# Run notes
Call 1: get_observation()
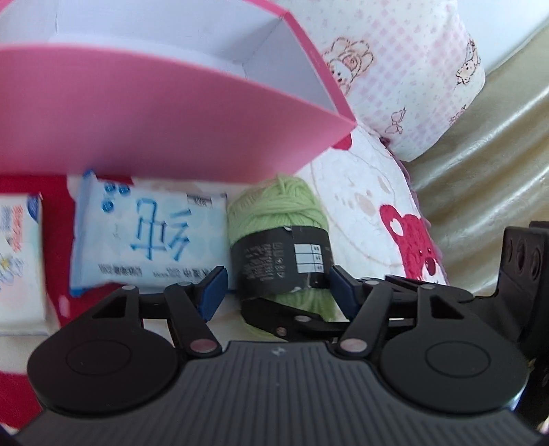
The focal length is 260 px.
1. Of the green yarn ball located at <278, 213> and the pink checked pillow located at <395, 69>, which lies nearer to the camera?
The green yarn ball
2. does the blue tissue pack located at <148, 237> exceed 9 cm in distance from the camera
Yes
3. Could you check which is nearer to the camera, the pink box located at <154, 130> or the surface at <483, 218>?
The pink box located at <154, 130>
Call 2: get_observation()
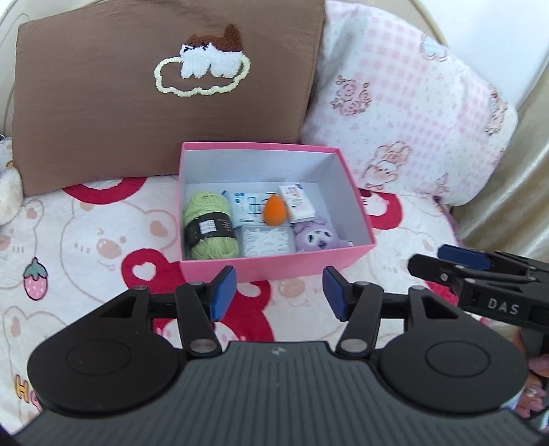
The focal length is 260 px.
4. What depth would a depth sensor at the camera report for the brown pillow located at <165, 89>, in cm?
34.8 cm
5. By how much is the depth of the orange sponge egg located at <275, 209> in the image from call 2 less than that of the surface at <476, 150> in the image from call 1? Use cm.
19.1 cm
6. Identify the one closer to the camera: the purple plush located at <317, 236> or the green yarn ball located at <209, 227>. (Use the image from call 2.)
The green yarn ball
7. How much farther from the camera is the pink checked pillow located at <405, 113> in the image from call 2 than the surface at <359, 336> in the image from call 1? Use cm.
38.7 cm
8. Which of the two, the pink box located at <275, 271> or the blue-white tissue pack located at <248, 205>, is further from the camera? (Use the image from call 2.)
The blue-white tissue pack
